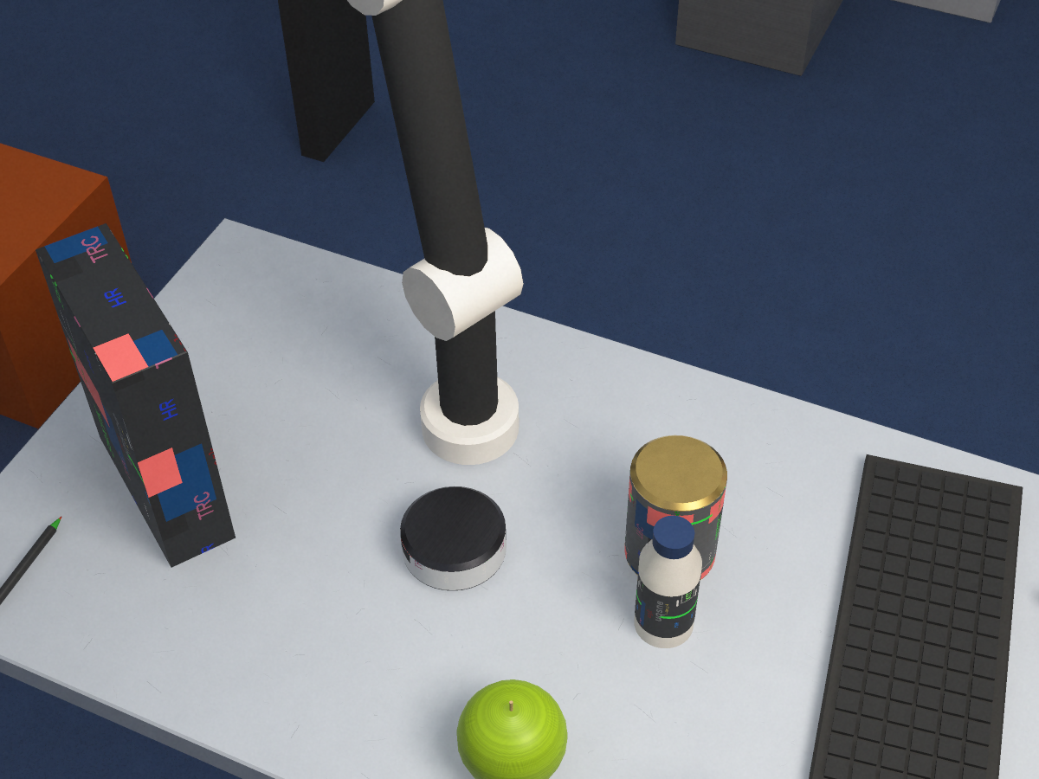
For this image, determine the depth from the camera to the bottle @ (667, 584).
108.3cm from the camera.
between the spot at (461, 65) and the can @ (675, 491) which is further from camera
the spot at (461, 65)
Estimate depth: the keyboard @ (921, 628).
Looks like 113.5cm.
